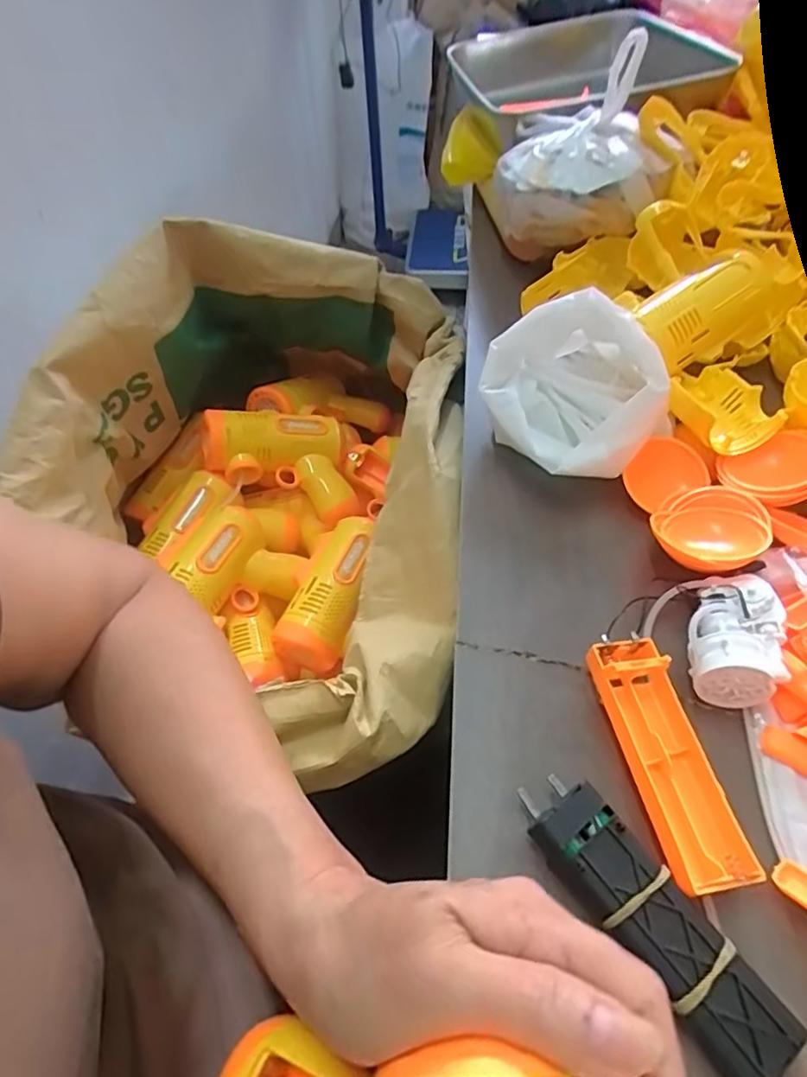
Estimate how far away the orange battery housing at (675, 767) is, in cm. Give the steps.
Endpoints: (615, 641), (728, 890)
True size ≈ 12.5 cm
Size in the image = √((728 − 615)² + (890 − 641)²) = 273 px
Focal length ≈ 600 px
Depth = focal length × true size ÷ size in the image = 600 × 12.5 ÷ 273 = 27.5 cm
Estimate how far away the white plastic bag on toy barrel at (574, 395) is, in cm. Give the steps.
Endpoints: (479, 383), (670, 383)
True size ≈ 12.5 cm
Size in the image = 670 − 479 = 191 px
Depth = focal length × true size ÷ size in the image = 600 × 12.5 ÷ 191 = 39.3 cm
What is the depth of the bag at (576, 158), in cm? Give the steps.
Endpoints: (479, 191), (648, 35)
True size ≈ 19.9 cm
Size in the image = √((648 − 479)² + (191 − 35)²) = 230 px
Depth = focal length × true size ÷ size in the image = 600 × 19.9 ÷ 230 = 51.9 cm
